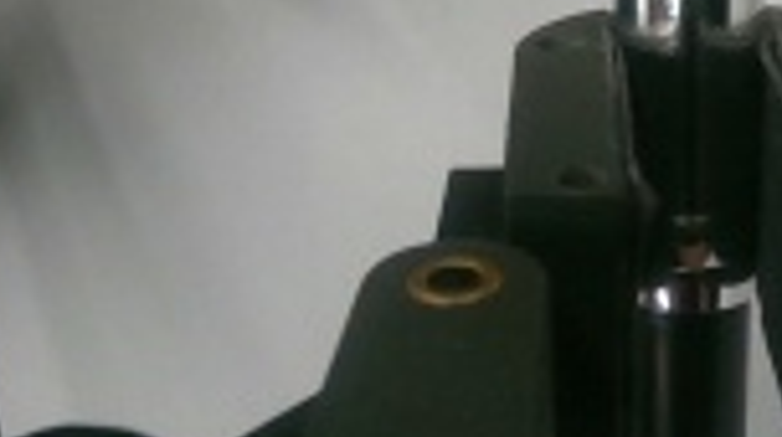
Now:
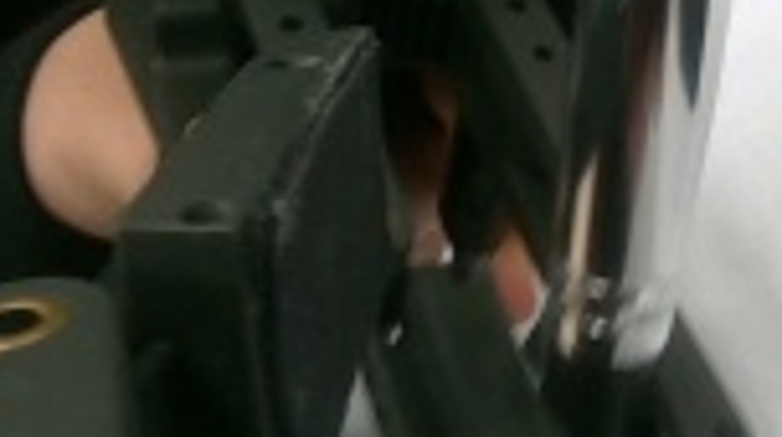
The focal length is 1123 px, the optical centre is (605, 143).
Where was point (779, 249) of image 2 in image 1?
out of view
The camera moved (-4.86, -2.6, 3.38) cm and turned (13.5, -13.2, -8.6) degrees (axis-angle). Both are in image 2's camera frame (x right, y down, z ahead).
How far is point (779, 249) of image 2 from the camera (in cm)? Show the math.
In image 1: out of view, so can't triangulate
Depth by eye ≈ 30.1 cm
